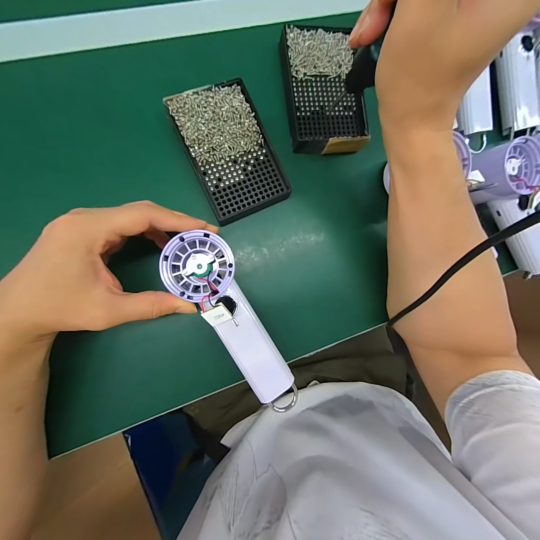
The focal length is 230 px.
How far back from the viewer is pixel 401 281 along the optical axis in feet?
0.795

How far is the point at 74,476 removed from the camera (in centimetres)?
29.1

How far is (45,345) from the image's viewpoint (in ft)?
0.599

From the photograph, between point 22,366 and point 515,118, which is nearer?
point 22,366

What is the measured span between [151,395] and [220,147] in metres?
0.278

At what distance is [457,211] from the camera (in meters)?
0.184

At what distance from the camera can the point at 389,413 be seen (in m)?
0.361

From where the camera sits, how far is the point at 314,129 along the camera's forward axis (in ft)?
0.885

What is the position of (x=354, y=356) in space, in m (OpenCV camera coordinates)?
(0.156, 0.158, 0.423)

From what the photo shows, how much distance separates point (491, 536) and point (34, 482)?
1.168ft

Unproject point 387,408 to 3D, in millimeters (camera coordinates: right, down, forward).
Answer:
(190, 223, 373)

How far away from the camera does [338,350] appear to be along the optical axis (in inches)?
16.56

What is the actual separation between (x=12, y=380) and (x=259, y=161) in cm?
28.2

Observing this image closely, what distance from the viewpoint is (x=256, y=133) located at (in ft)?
0.837

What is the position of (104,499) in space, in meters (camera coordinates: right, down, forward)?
(-0.225, 0.312, 0.314)

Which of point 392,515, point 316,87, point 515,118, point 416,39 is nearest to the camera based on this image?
point 416,39

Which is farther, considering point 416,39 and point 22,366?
point 22,366

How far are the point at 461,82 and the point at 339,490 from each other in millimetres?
350

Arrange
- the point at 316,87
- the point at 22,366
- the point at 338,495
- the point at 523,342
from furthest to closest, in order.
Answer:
1. the point at 523,342
2. the point at 316,87
3. the point at 338,495
4. the point at 22,366

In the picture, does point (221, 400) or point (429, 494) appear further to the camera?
point (221, 400)

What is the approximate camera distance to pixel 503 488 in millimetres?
161

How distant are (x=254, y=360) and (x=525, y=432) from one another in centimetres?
21.1

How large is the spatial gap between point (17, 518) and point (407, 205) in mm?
426
